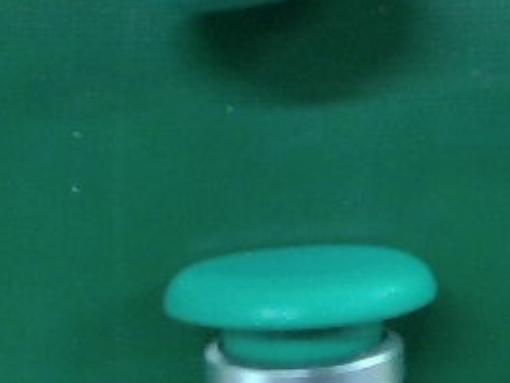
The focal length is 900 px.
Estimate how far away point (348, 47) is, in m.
0.14
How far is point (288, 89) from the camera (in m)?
0.14
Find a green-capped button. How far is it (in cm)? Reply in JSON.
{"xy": [300, 304], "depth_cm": 12.0}
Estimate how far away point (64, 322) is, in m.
0.14
